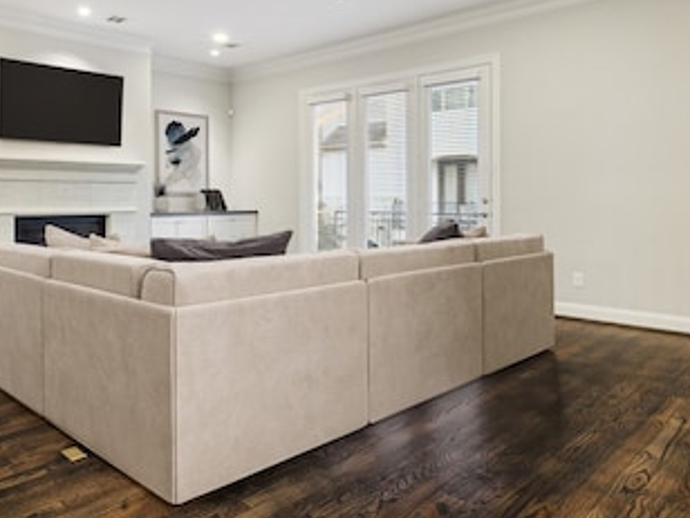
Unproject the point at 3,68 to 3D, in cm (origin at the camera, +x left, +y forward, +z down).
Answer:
(318, 489, -177)

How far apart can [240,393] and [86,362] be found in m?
0.66

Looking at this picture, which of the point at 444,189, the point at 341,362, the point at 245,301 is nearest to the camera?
the point at 245,301

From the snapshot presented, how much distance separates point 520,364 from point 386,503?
2.07m

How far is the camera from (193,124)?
7.44m

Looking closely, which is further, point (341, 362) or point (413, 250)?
point (413, 250)

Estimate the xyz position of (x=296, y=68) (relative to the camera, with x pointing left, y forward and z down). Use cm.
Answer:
(64, 723, -239)

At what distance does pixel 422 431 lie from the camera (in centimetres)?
283

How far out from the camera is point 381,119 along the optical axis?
6.56 meters

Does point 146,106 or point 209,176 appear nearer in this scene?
point 146,106

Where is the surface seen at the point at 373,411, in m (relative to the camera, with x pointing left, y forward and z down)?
(-0.09, 2.83, 0.68)

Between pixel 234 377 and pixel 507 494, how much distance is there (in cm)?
104

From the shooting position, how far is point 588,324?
17.5 ft

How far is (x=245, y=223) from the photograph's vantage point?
765 cm

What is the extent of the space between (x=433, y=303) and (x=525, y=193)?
113 inches

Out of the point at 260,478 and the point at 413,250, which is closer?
the point at 260,478

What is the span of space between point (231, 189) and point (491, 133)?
370 centimetres

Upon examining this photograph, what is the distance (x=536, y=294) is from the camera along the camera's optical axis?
416 centimetres

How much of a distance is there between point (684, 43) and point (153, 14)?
4.41 meters

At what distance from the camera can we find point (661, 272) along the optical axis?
511 centimetres

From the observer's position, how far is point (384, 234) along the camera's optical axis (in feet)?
22.0

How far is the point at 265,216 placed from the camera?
25.3 feet

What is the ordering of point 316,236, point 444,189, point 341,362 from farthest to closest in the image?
1. point 316,236
2. point 444,189
3. point 341,362
